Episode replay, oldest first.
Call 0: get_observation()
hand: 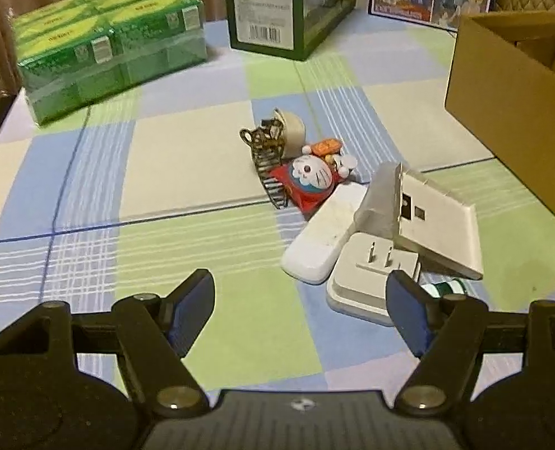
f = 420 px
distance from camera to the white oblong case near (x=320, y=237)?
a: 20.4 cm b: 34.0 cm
b
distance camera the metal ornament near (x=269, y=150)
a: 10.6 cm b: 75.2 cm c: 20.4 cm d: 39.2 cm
d
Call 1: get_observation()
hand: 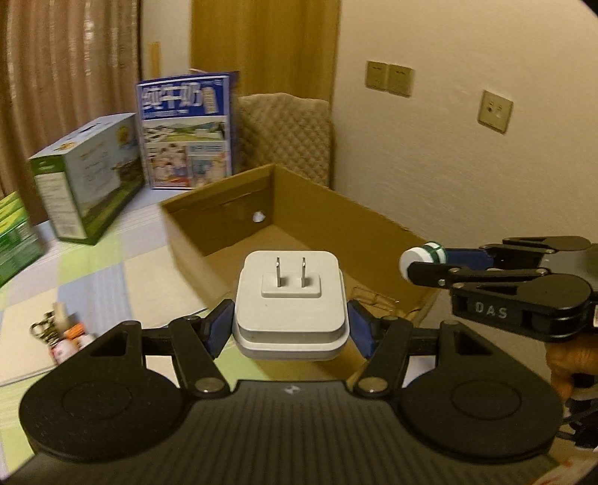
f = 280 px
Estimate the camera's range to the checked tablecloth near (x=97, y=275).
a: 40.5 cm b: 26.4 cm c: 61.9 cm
a
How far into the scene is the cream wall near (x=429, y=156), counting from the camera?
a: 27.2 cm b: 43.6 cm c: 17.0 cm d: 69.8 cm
d
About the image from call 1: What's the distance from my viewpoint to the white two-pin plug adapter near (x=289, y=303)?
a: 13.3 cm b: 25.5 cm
a
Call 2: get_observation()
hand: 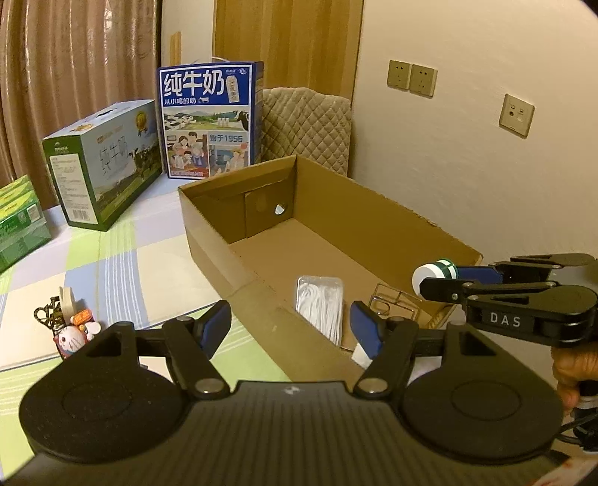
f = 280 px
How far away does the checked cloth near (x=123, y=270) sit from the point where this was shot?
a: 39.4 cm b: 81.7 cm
a
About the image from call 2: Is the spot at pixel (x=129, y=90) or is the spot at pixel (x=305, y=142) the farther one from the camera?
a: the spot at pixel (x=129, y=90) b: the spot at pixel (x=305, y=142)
a
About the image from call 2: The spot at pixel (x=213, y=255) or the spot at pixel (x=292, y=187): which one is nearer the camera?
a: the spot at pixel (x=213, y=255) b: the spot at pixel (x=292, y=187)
a
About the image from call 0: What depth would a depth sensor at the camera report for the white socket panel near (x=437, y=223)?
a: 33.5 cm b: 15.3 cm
a
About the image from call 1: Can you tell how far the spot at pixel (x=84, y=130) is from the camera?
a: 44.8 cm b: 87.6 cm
a
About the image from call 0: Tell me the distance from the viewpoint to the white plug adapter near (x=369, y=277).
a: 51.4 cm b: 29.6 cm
b
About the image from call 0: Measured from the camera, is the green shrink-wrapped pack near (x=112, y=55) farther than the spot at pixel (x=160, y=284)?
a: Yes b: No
a
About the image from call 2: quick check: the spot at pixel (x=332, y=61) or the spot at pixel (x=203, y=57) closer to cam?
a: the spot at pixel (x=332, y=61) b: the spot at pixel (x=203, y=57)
b
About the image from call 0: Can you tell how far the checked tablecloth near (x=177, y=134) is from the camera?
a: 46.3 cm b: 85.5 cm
a
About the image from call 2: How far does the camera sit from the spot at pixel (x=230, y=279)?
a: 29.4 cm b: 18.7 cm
a
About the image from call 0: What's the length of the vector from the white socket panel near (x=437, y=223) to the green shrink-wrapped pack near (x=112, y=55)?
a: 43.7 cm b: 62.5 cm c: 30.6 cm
a
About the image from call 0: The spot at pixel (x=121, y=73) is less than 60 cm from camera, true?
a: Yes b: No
a
